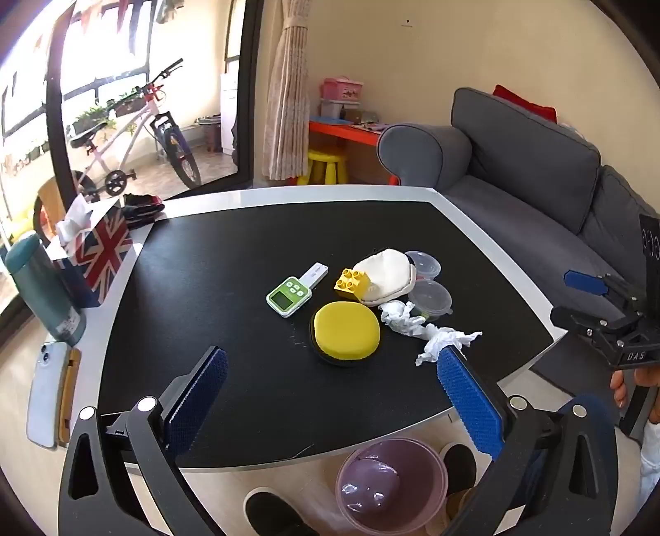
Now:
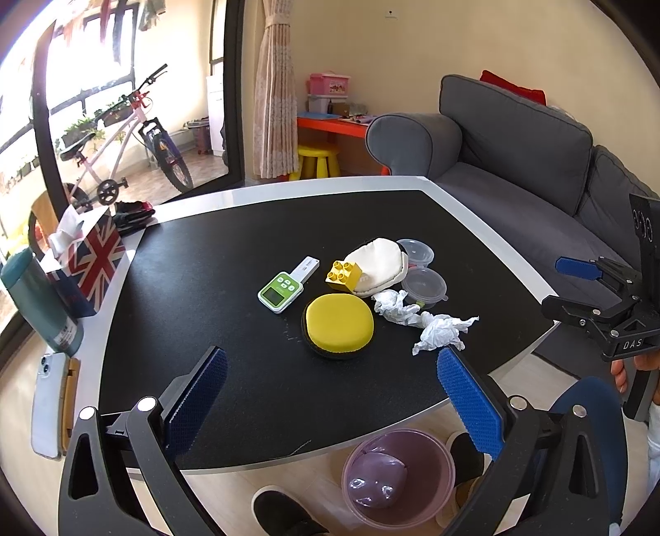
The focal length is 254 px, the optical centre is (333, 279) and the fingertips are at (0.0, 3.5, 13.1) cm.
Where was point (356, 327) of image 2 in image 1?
[363, 336]
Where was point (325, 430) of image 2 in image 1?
[327, 435]
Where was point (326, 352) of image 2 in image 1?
[333, 359]
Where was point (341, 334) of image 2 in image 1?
[348, 342]
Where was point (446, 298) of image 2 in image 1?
[451, 312]
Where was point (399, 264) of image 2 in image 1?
[407, 276]
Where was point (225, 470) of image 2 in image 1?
[222, 470]
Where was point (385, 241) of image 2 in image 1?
[394, 252]
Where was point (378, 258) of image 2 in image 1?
[386, 269]
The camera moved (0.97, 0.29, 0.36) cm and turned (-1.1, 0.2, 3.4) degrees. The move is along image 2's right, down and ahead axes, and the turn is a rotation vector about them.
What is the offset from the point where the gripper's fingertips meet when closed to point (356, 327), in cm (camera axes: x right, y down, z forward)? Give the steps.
In image 1: (363, 336)
Lens distortion: small
Corrected for the turn = (363, 336) rotated by (1.1, -0.2, -3.4) degrees = (365, 329)
Disparity in x = 365 - 356 = 9 px, too small to triangulate
Depth by eye ≈ 24.7 cm
Right of the camera = (x - centre x) * depth / focal length = (356 - 333) * 24.7 / 254 = 2.2 cm
Down from the camera = (y - centre y) * depth / focal length = (327 - 279) * 24.7 / 254 = 4.7 cm
From the fingertips = (right, down, depth) - fingertips = (2.2, 4.7, 24.7) - (0.0, 3.5, 13.1) = (2.2, 1.2, 11.6) cm
Between the fingers? no
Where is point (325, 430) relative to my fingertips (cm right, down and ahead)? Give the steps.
In image 1: (327, 435)
Lens distortion: too large to triangulate
Depth by eye ≈ 19.6 cm
Right of the camera ≈ -0.7 cm
Down from the camera ≈ 13.3 cm
From the fingertips = (right, down, depth) - fingertips = (-0.7, 13.3, 19.6) - (0.0, 3.5, 13.1) = (-0.7, 9.8, 6.5) cm
Between the fingers? no
